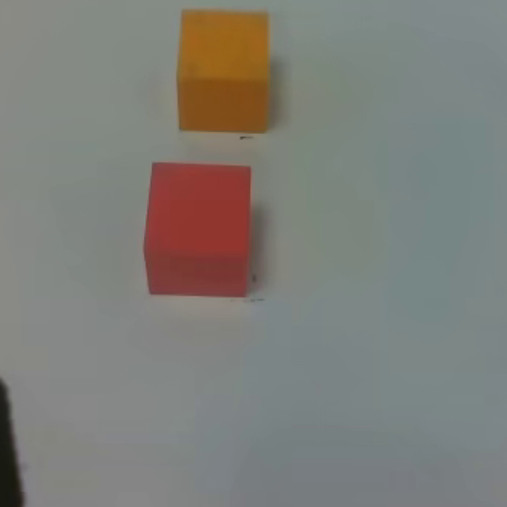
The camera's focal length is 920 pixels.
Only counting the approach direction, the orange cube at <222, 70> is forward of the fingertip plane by 29.9 centimetres.
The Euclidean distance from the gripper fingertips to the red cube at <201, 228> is 24.6 centimetres.
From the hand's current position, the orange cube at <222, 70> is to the left.
